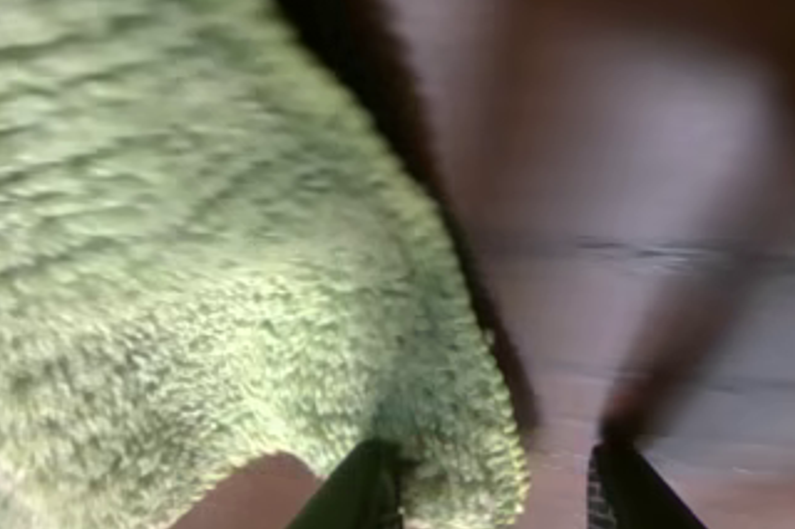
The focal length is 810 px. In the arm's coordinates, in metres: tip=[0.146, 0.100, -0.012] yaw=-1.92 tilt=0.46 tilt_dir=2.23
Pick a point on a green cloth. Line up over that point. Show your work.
Green cloth: at (83, 281)
Going straight down, the gripper lands at: (485, 498)
Offset right in the image ≈ -0.046 m
Offset up in the image ≈ 0.022 m
Image right, in the arm's axes = (cos(yaw), sin(yaw)) = (cos(-1.92), sin(-1.92)) = (-0.342, -0.940)
Image up, in the arm's axes = (-sin(yaw), cos(yaw)) = (0.940, -0.342)
Move = offset right × image right + offset up × image up = -0.046 × (-0.342, -0.940) + 0.022 × (0.940, -0.342) = (0.036, 0.036) m
New position = tip + move = (0.146, 0.100) + (0.036, 0.036) = (0.182, 0.136) m
Length of the move = √(0.036² + 0.036²) = 0.051 m
Lined up before the move (within 0.02 m)? 0.051 ≥ 0.02, so no
